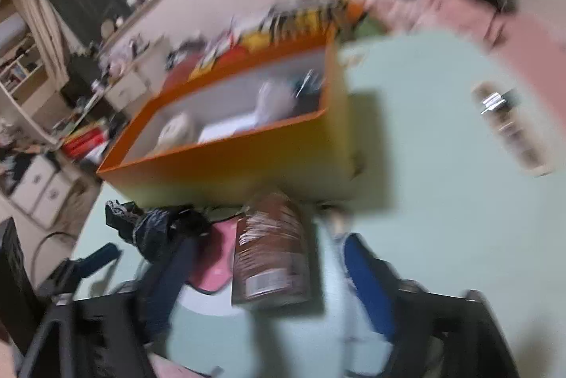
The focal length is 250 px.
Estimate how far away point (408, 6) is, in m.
0.427
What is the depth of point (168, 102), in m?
0.292
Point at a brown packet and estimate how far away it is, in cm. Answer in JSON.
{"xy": [271, 269], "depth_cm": 11.6}
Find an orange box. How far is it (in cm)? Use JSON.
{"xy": [303, 154], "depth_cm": 13.3}
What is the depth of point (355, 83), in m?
0.235
